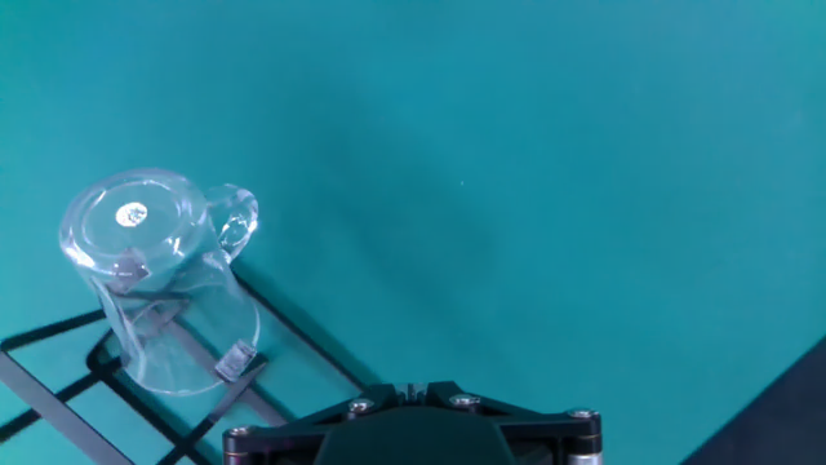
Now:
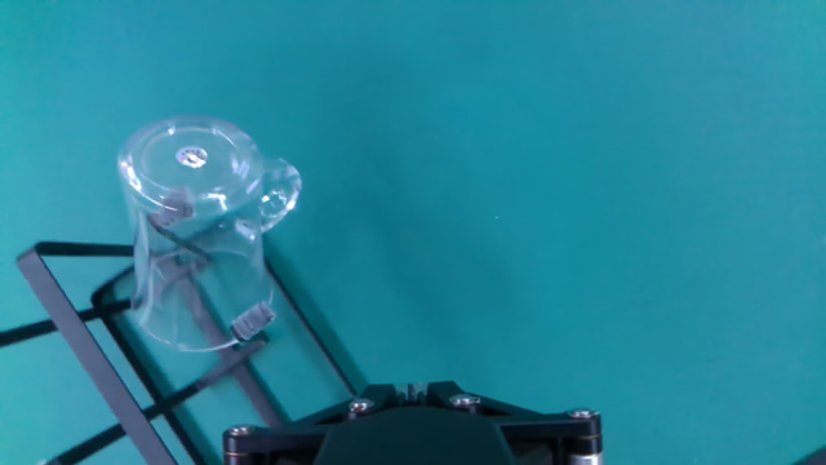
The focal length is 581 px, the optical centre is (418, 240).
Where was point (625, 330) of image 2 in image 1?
[589, 293]
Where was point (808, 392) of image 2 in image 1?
[786, 334]
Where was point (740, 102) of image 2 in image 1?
[697, 36]
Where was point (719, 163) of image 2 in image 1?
[678, 107]
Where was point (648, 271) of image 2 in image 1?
[609, 231]
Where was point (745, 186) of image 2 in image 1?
[707, 128]
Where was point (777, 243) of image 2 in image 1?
[745, 185]
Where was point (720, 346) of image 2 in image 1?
[690, 299]
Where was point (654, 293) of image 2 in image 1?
[617, 253]
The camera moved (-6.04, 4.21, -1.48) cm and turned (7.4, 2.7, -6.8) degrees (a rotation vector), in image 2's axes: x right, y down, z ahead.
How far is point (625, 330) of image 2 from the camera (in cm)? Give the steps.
In image 1: (589, 293)
Lens distortion: small
With the camera's turn undone = (589, 293) rotated by (-7.4, -2.7, 6.8) degrees = (551, 387)
Shift in x = 551 - 625 = -74 px
Pixels from centre = 551 - 418 = 133 px
Depth = (focal length · move right - pixels from centre · move ahead) / shift = (581 · (-6.04) - 133 · (-1.48)) / (-74) = (-3509.24 - (-196.84)) / (-74) = -3312.4 / (-74) = 44.8 cm
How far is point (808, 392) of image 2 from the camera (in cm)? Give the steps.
In image 1: (786, 334)
Lens distortion: small
With the camera's turn undone = (786, 334) rotated by (-7.4, -2.7, 6.8) degrees = (742, 451)
Shift in x = 742 - 808 = -66 px
Pixels from centre = 742 - 418 = 324 px
Depth = (focal length · move right - pixels from centre · move ahead) / shift = (581 · (-6.04) - 324 · (-1.48)) / (-66) = (-3509.24 - (-479.52)) / (-66) = -3029.72 / (-66) = 45.9 cm
